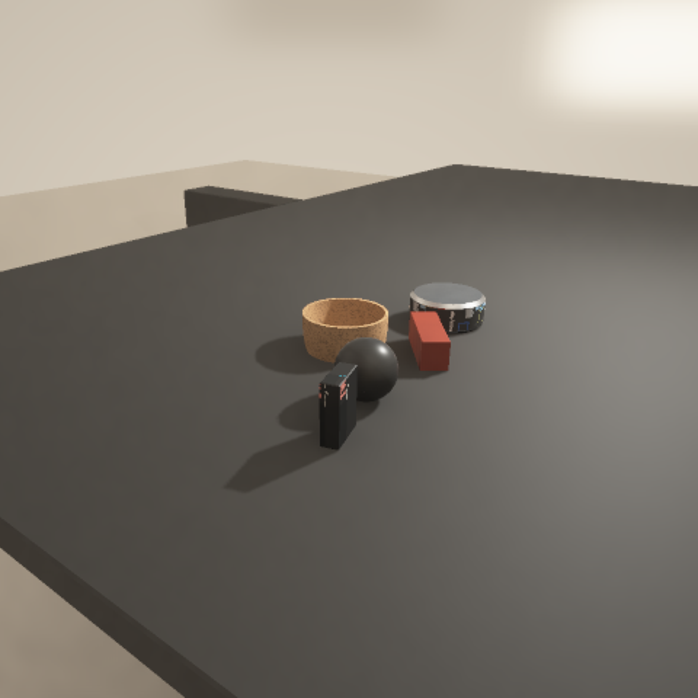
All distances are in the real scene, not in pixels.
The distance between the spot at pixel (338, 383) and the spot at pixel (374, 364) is 7 cm.
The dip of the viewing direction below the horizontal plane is 24 degrees.
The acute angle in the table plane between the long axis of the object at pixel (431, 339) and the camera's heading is 3 degrees.
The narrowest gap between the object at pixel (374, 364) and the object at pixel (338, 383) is 2 cm.
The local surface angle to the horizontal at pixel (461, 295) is 0 degrees.
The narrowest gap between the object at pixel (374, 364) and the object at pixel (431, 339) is 5 cm.
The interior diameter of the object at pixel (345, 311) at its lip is 8 cm.
